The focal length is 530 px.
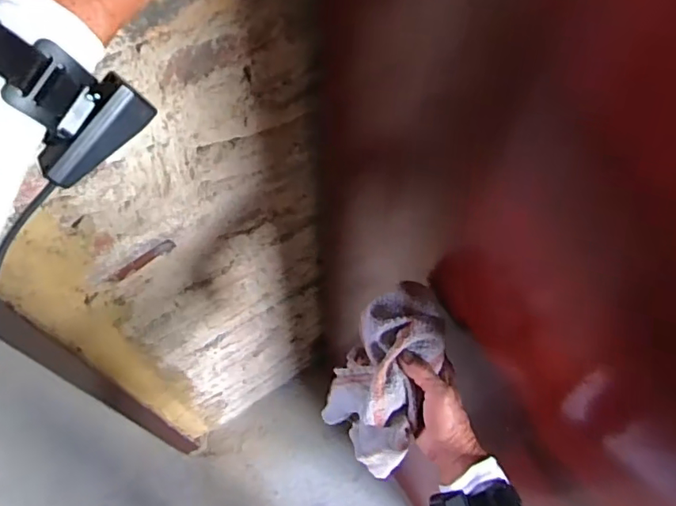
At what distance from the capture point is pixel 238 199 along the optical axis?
2.279 ft

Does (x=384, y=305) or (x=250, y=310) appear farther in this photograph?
(x=250, y=310)

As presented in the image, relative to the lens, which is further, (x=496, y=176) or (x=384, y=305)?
(x=496, y=176)

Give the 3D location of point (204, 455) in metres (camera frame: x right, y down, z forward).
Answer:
(-0.357, 0.544, 1.428)

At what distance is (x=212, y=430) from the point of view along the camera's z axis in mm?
1423

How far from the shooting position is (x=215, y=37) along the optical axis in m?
0.486

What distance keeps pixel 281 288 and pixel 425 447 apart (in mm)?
493

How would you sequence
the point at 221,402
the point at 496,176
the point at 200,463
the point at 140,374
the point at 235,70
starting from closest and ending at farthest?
the point at 235,70, the point at 496,176, the point at 140,374, the point at 221,402, the point at 200,463

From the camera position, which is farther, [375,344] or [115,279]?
[115,279]

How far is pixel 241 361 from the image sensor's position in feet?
3.820

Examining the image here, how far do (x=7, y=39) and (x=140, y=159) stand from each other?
31.5cm

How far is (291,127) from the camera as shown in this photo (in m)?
0.654

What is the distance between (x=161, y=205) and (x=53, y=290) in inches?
6.51

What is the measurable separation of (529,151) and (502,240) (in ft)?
0.528

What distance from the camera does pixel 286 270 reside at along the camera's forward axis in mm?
938

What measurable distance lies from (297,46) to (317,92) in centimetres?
8.3

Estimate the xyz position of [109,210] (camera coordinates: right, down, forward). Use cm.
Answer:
(-24.7, -4.6, 57.6)

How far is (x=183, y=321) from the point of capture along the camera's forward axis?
86.6cm

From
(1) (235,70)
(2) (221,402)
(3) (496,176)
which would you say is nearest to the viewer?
(1) (235,70)

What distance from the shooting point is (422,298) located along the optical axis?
563mm

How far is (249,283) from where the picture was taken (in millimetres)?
896

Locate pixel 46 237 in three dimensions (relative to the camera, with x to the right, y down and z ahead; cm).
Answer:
(-29.8, -1.6, 54.5)

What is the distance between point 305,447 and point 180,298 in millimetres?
807
